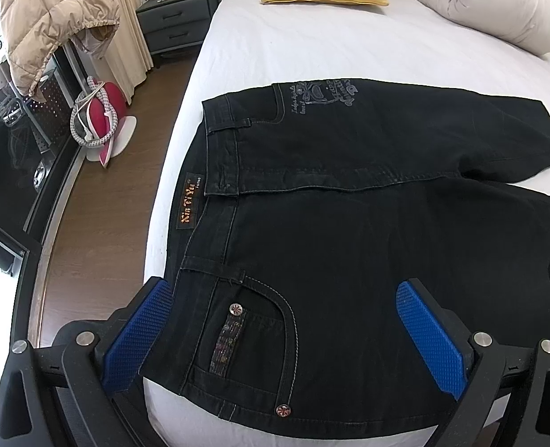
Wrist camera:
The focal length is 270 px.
How far back from the lens is the white bed sheet at <292, 48> (cm)? Not visible? Then just say "None".
Looks like 51.1 centimeters.

From the camera's point of view, is the surface at <115, 327> more than 5 centimeters away?
yes

Give the pixel coordinates of the black denim pants. Not visible? Then just say "None".
<358, 227>

Measure the surface at <241, 52> to the surface at <169, 41>, straight line. (Unit: cm)
Somewhere around 161.5 centimeters.

Where in the image do you see a stitched pocket, and how far from the camera (in cm)? Not visible? Then just say "None".
<256, 341>, 21.1 centimeters

